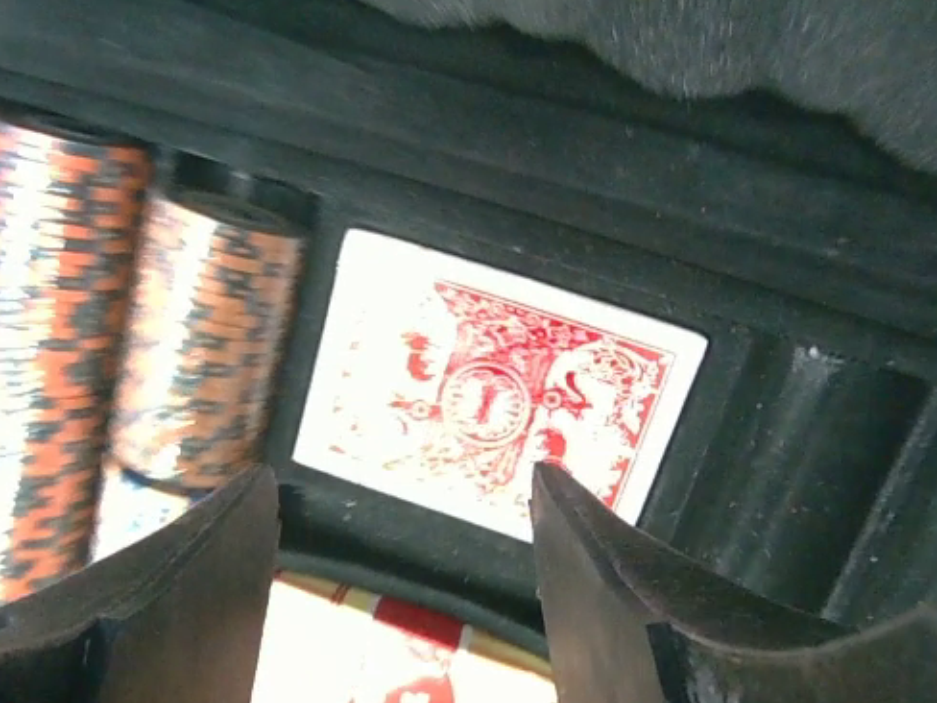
Query: Ignore everything else; how wide is the decks? [centimeters] Just the number.
Result: 9.1
Query: What is the Euclidean distance between the chip rolls at (102, 379) and the decks at (496, 398)? [centimeters] Just the number.
Result: 10.6
